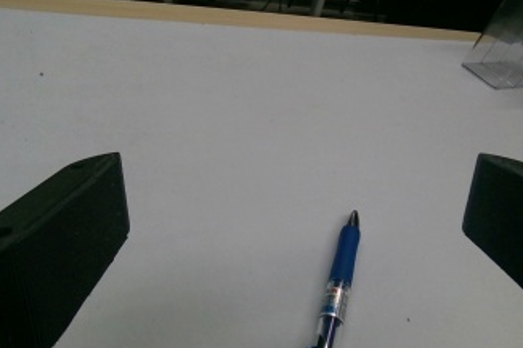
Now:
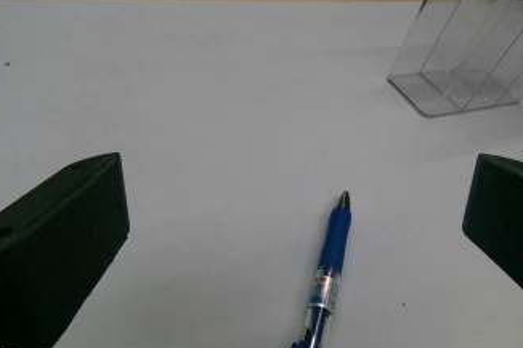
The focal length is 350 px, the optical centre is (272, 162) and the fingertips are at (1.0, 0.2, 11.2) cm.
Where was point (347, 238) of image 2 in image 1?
[356, 253]
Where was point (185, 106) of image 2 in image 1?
[204, 122]
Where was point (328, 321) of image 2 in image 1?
[338, 330]
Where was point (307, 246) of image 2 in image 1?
[318, 258]
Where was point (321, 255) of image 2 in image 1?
[331, 268]
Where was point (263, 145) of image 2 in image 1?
[277, 162]
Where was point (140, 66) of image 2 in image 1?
[163, 83]
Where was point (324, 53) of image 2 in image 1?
[334, 81]
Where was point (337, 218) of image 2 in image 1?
[347, 236]
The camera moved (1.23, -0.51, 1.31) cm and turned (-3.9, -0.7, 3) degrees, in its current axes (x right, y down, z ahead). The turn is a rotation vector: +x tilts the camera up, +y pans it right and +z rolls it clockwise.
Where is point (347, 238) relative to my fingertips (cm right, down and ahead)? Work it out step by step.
Match in image 1: (356, 253)
Lens distortion: small
With the camera's turn undone = (356, 253) rotated by (3.9, 0.7, -3) degrees = (363, 224)
Parallax in x = 363 - 347 = 16 px
Pixels from centre = 363 - 272 = 91 px
Depth = (focal length * move right - pixels from centre * move ahead) / parallax = (350 * 1.23 - 91 * 1.31) / 16 = (430.5 - 119.21) / 16 = 311.29 / 16 = 19.5 cm
Right of the camera = (x - centre x) * depth / focal length = (347 - 272) * 19.5 / 350 = 4.2 cm
Down from the camera = (y - centre y) * depth / focal length = (238 - 162) * 19.5 / 350 = 4.2 cm
Offset = (right, down, depth) - fingertips = (4.2, 4.2, 19.5) - (1.0, 0.2, 11.2) = (3.2, 4.0, 8.3) cm
Would closing now pinch that exact spot? no
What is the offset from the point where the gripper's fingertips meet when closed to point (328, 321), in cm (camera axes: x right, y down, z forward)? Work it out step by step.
Match in image 1: (338, 330)
Lens distortion: small
With the camera's turn undone = (338, 330) rotated by (3.9, 0.7, -3) degrees = (348, 298)
Parallax in y = 298 - 321 = -23 px
Pixels from centre = 298 - 162 = 136 px
Depth = (focal length * move down - pixels from centre * move ahead) / parallax = (350 * (-0.51) - 136 * 1.31) / (-23) = (-178.5 - 178.16) / (-23) = -356.66 / (-23) = 15.5 cm
Right of the camera = (x - centre x) * depth / focal length = (328 - 272) * 15.5 / 350 = 2.5 cm
Down from the camera = (y - centre y) * depth / focal length = (321 - 162) * 15.5 / 350 = 7.0 cm
Offset = (right, down, depth) - fingertips = (2.5, 7.0, 15.5) - (1.0, 0.2, 11.2) = (1.5, 6.8, 4.3) cm
Would closing now pinch that exact spot? no
